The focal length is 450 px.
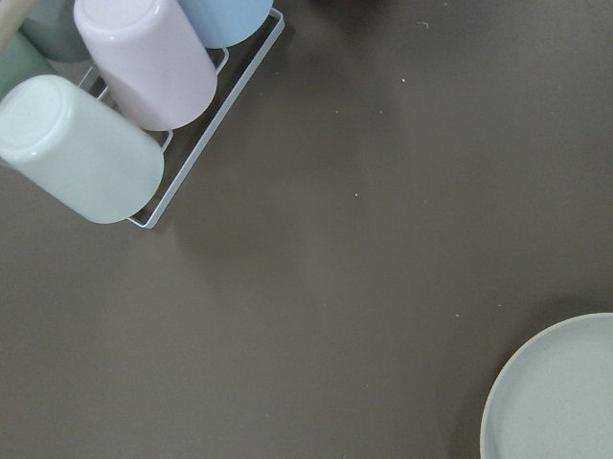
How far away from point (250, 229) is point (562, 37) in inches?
12.64

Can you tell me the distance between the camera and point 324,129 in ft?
1.311

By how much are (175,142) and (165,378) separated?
0.699 ft

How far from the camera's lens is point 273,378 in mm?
383

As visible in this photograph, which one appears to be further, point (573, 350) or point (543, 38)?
point (543, 38)

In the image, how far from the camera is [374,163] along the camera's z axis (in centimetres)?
39.3

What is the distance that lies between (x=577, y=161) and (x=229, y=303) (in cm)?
32.2

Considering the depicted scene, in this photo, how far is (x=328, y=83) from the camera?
40.3 centimetres

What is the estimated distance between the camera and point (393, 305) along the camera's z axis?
1.246 feet

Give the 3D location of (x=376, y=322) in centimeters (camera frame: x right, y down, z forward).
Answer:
(6.0, 7.7, 38.0)

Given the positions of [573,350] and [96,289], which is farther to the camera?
[96,289]

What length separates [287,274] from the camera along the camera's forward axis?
39.0 cm

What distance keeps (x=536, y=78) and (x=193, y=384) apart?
40.0cm

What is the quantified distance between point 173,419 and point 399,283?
0.229 m

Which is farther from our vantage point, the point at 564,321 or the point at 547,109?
the point at 547,109

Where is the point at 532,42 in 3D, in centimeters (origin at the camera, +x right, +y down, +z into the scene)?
(19.7, -16.7, 38.9)

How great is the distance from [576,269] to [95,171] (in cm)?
37.4

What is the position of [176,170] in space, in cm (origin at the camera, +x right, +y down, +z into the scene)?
(-11.9, -5.6, 40.8)

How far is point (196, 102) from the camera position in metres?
0.326

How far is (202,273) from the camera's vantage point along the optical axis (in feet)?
1.304

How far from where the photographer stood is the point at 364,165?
393mm
